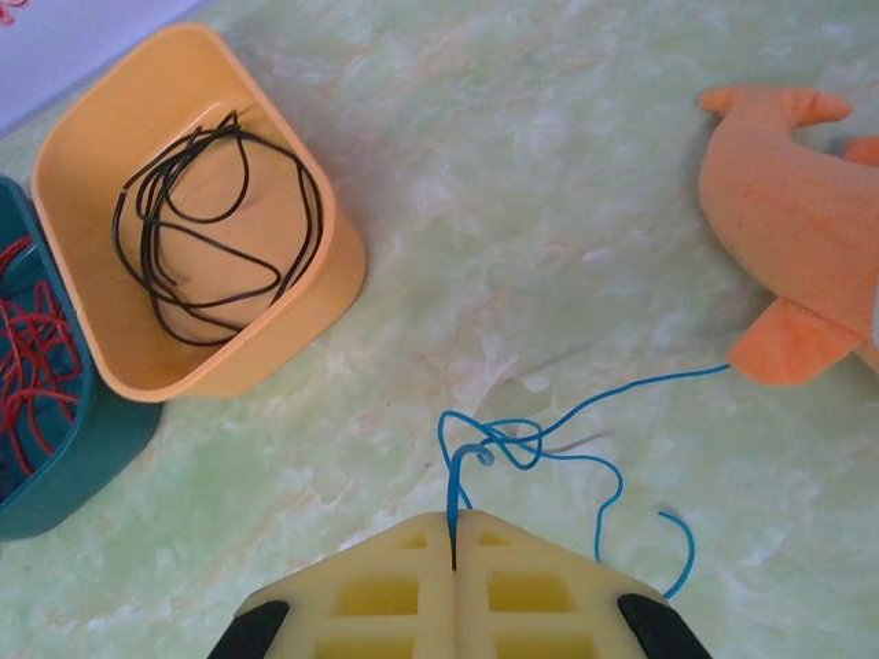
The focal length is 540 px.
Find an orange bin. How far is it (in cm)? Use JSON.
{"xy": [181, 81], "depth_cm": 38.2}
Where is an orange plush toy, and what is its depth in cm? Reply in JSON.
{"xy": [791, 209], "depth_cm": 20.9}
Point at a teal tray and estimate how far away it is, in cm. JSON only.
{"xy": [111, 429], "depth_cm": 30.7}
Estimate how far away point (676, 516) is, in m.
0.244
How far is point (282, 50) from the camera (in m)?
0.411
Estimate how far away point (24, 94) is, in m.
0.508
